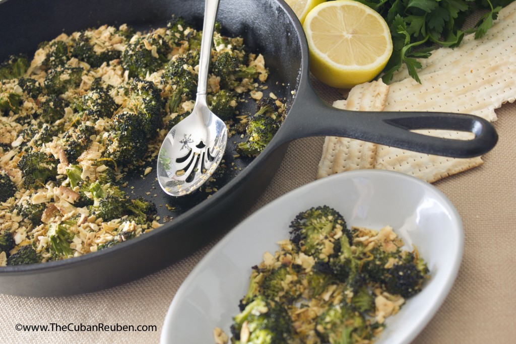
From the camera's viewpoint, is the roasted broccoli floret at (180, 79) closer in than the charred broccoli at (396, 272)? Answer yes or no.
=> no
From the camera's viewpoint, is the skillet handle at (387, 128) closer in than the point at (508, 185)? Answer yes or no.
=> yes
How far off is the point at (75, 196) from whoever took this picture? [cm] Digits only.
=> 50.3
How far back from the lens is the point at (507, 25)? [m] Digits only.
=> 0.572
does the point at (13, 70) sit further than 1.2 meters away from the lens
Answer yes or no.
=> no
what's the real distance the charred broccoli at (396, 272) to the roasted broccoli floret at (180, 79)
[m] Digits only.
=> 0.231
